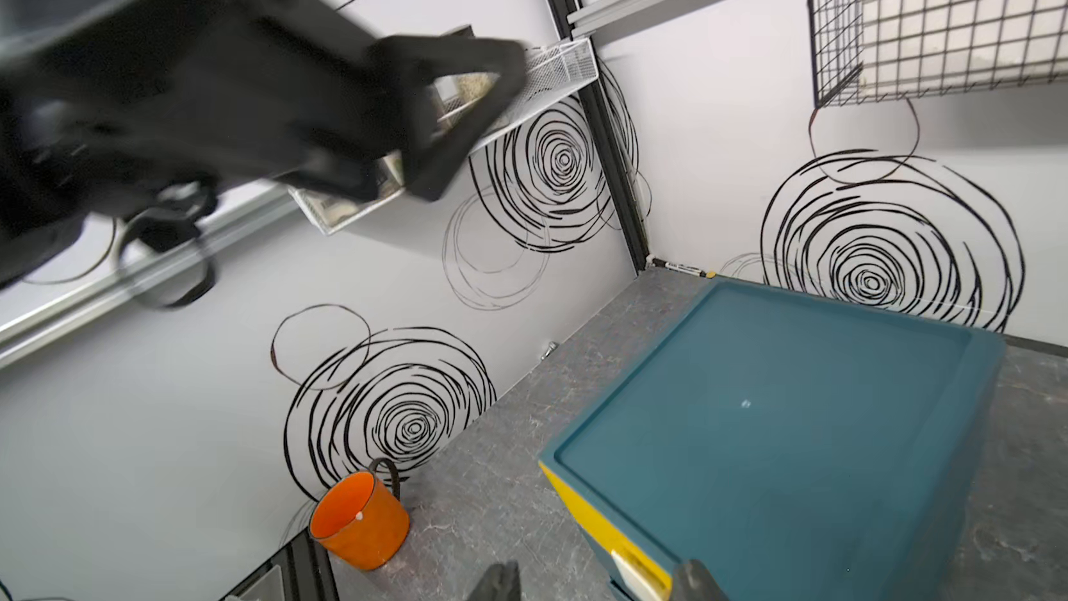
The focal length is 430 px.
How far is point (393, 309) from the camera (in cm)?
65.2
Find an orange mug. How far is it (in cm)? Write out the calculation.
Pixel: (360, 521)
Endpoints: (336, 483), (399, 546)
Span in the image = √((399 - 336)² + (546 - 483)²) = 89 px
Physical span ≈ 11.2 cm
Distance = focal length × physical span / span in the image = 430 × 11.2 / 89 = 54.1 cm
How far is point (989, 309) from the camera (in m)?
0.510
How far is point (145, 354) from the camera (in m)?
0.497
